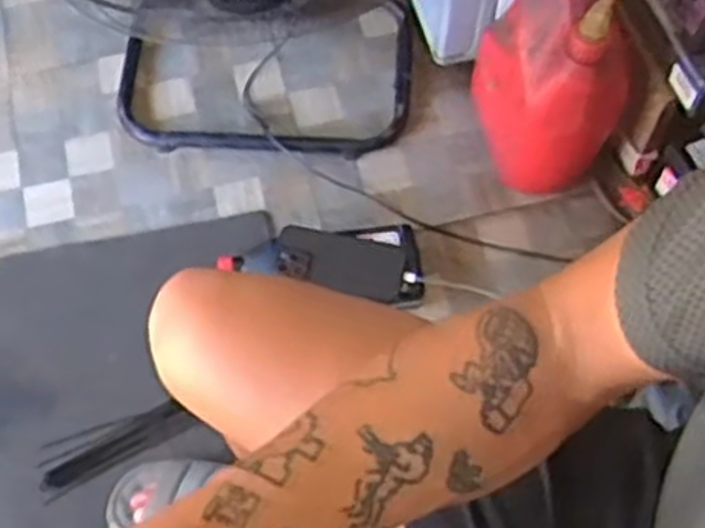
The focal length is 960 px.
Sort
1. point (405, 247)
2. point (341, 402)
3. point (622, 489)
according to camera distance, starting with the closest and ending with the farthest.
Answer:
point (341, 402) < point (622, 489) < point (405, 247)

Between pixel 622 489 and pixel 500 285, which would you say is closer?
pixel 622 489

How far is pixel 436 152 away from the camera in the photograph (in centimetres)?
138.6

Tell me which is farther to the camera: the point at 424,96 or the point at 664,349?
the point at 424,96

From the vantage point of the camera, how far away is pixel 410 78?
1.419 m

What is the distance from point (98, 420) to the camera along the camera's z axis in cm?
121.0

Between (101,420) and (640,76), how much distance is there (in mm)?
792

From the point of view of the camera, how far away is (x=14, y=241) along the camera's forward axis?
1330 millimetres

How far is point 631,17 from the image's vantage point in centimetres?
112.0

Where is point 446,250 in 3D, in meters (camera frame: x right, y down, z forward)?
(0.128, -0.019, 1.315)

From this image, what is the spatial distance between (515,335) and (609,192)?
3.044 feet

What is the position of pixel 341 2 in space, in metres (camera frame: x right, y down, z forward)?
(-0.013, -0.320, 1.173)

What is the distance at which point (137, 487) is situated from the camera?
3.773 ft

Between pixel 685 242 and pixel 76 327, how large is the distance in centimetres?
101.5

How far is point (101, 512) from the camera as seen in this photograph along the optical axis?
1.176 m

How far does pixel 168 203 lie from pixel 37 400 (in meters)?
0.329

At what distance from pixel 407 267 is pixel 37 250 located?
51.7 cm

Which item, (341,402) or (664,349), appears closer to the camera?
(664,349)

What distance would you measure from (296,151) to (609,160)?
1.420 feet

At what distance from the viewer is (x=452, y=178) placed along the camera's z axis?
4.514ft

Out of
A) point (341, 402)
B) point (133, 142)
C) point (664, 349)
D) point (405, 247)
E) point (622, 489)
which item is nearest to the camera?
point (664, 349)

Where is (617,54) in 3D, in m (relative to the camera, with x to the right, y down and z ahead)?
(0.294, -0.233, 1.082)

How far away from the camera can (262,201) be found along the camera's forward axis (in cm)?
135.1
